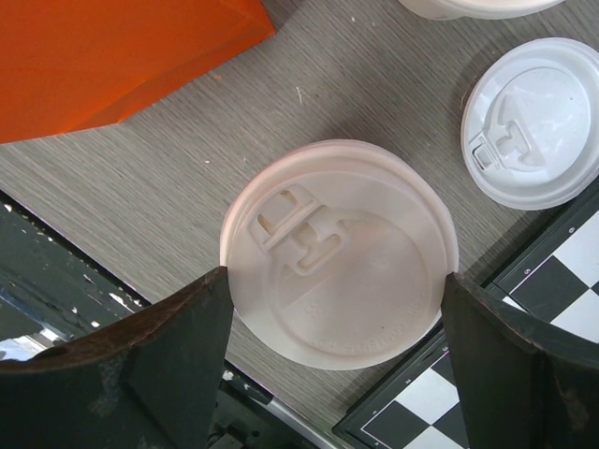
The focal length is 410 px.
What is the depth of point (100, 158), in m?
0.251
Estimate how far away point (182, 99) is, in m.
0.239
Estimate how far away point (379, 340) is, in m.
0.148
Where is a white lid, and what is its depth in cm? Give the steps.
Pixel: (542, 122)
Endpoints: (489, 70), (595, 176)
Apparent size = √((595 − 489)² + (176 − 70)²) = 150 px
True size ≈ 8.9 cm
Depth = focal length × true size ÷ apparent size = 410 × 8.9 ÷ 150 = 24.3 cm
